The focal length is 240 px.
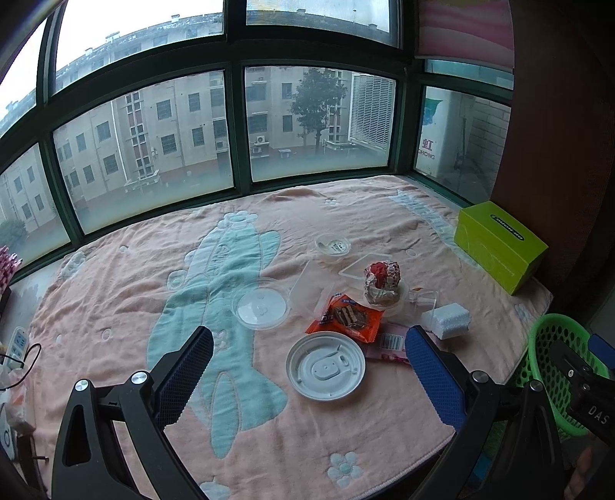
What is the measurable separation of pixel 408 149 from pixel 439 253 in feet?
1.862

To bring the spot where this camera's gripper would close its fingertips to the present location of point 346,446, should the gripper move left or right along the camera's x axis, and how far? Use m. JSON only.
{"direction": "right", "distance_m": 0.043}

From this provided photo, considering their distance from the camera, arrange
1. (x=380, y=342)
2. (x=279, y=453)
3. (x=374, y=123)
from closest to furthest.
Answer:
(x=279, y=453) < (x=380, y=342) < (x=374, y=123)

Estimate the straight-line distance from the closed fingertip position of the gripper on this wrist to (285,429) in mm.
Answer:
174

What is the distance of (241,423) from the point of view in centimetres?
21.8

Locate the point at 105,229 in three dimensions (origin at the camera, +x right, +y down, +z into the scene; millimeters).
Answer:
(-642, -105, 545)

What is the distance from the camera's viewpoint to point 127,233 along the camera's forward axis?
526 millimetres

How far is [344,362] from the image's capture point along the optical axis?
27.9 cm

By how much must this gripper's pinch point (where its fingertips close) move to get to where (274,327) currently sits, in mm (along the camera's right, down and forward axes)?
(-46, 59, 199)

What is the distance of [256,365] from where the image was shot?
28.0cm

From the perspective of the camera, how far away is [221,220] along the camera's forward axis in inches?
22.33

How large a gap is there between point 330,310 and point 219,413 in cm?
19.8

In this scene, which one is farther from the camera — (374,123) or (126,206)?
(374,123)

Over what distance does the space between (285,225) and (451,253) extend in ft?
1.275

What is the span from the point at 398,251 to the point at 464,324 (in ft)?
0.752

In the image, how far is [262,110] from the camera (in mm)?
579

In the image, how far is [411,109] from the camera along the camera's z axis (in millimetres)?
699

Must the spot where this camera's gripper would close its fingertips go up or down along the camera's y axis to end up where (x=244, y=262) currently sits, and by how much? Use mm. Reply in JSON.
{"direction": "up", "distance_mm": 33}

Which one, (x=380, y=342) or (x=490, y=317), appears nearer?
(x=380, y=342)

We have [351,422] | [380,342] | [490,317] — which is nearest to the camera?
[351,422]

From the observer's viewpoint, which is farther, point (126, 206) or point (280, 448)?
point (126, 206)

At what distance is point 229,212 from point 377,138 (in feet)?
2.029

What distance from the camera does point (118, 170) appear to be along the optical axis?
494 millimetres

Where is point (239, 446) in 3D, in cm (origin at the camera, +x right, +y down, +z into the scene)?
(-7.4, 20.3, 19.5)

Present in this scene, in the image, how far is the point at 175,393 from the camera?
0.068 m

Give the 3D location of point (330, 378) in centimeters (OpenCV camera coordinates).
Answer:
(2.9, 14.1, 26.2)

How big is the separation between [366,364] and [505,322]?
0.920 ft
